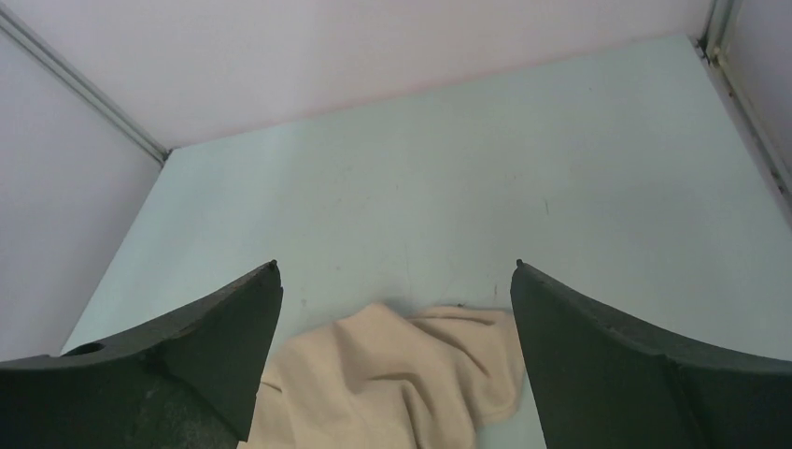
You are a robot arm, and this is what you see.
Along the approach direction, how far must the gripper still advance to reach the cloth @ (x=383, y=381) (metres)? Answer: 0.078m
Before grasping the cloth @ (x=383, y=381), does the gripper need to go left? Answer: yes
